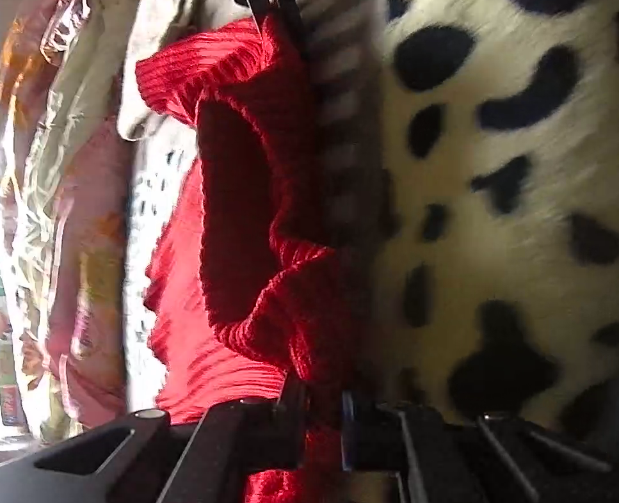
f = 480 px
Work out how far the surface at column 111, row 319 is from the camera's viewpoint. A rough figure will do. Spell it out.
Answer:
Eighty-five centimetres.
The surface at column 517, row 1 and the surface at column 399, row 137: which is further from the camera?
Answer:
The surface at column 399, row 137.
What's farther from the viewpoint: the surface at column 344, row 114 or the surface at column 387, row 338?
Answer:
The surface at column 344, row 114.
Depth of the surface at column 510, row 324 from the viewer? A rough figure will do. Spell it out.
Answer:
Thirteen centimetres.
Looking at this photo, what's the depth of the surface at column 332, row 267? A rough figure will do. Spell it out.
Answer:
Sixteen centimetres.
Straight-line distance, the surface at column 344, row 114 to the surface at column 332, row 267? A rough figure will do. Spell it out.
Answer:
Eight centimetres.
